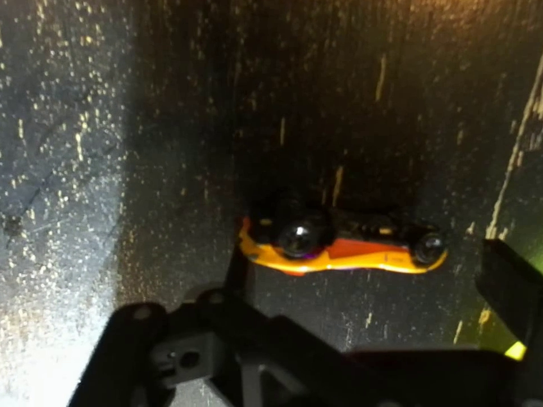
From this vantage point, how far off is the spot at (283, 304)? [mm] Roughly is fine. Use a full sentence.
The distance from the camera to the spot at (283, 304) comes out to 174 mm.
Let me know the depth of the spot at (117, 221). [mm] Roughly is fine. Use a full sentence.
The depth of the spot at (117, 221) is 152 mm.
Which has the larger depth value, the spot at (212, 249) or the spot at (120, 25)? Use a full sentence.
Ranking the spot at (212, 249) and the spot at (120, 25) by depth, the farther comes out as the spot at (212, 249).
Next, the distance between the spot at (233, 130) and the spot at (117, 221). [mm] Roughly is fine. Use a full sentence.
The distance separating the spot at (233, 130) and the spot at (117, 221) is roughly 53 mm.
Estimate depth: the spot at (233, 130). [mm] Roughly is fine. Use a full sentence.
From the viewpoint of this photo, the spot at (233, 130) is 144 mm away.
What's the range from the camera to the spot at (21, 219)? [mm] Roughly is fine. Use a full sentence.
The depth of the spot at (21, 219) is 148 mm.
So how far is the spot at (212, 249) from the spot at (84, 259)? [mm] Roughly is fine. Use a full sentence.
The distance separating the spot at (212, 249) and the spot at (84, 259) is roughly 46 mm.
For this image, determine the depth of the spot at (84, 259). [mm] Roughly is fine. Use a full sentence.
The spot at (84, 259) lies at roughly 156 mm from the camera.
